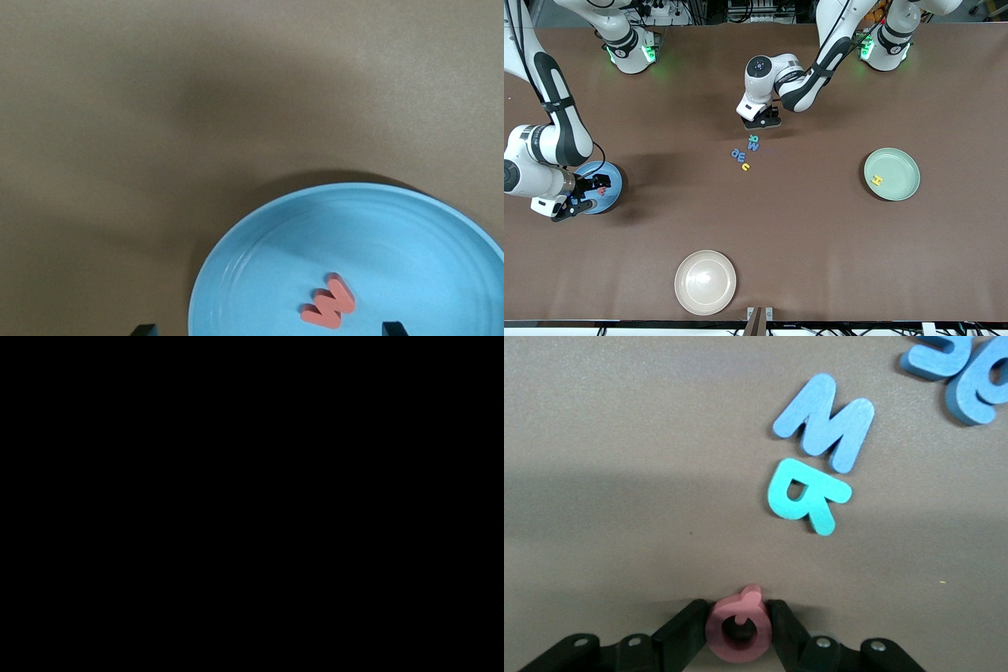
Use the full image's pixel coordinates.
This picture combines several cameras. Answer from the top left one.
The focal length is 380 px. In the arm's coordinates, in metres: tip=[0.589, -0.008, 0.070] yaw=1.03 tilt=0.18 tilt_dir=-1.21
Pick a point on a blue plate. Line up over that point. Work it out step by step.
Blue plate: pixel (410, 247)
Where the gripper would land: (289, 259)
Error right in the image ≈ 0.071 m
Error up in the image ≈ 0.010 m
Image right, in the arm's axes = (cos(yaw), sin(yaw)) = (cos(1.03), sin(1.03)) = (0.515, 0.857)
Image up, in the arm's axes = (-sin(yaw), cos(yaw)) = (-0.857, 0.515)
Move = error right · image right + error up · image up = 0.071 · (0.515, 0.857) + 0.010 · (-0.857, 0.515) = (0.028, 0.066) m
Goal = tip + move = (0.589, -0.008) + (0.028, 0.066) = (0.617, 0.058) m
Length of the move = √(0.028² + 0.066²) = 0.072 m
Lined up already (within 0.02 m)? 0.072 ≥ 0.02, so no
